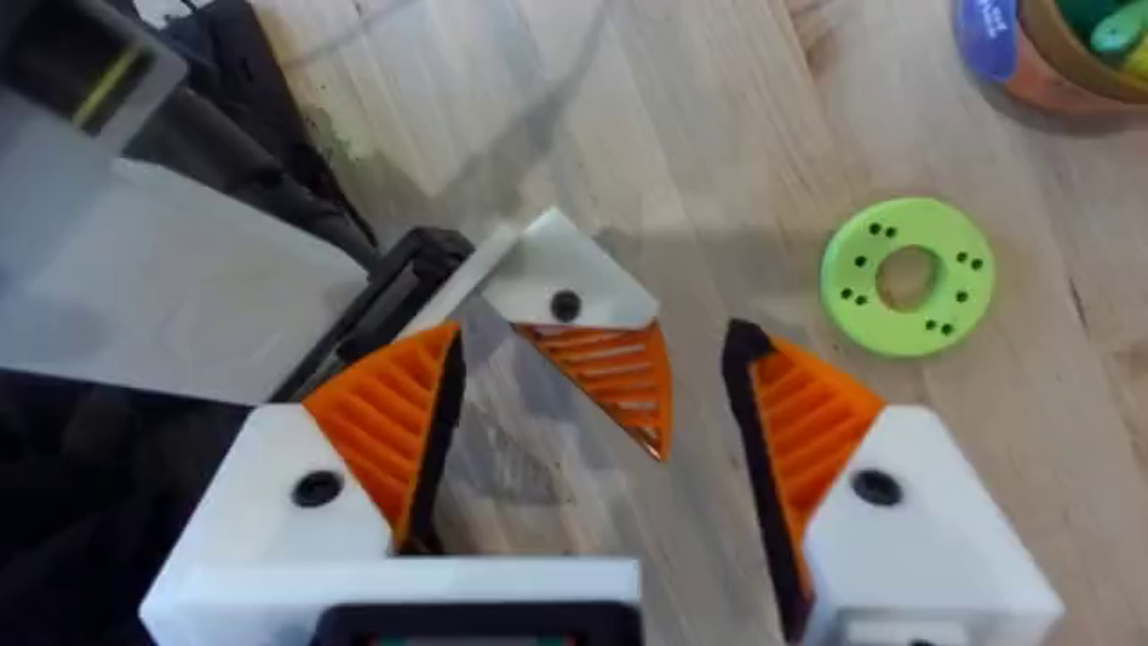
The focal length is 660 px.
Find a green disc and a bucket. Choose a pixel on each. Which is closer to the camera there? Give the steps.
Green disc: pixel (906, 273), depth ~ 37.5 cm
Bucket: pixel (1059, 45), depth ~ 27.1 cm
Comparison: 27.1 < 37.5
Closer: bucket
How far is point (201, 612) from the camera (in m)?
0.10
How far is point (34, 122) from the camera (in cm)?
11.9
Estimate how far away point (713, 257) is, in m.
0.39
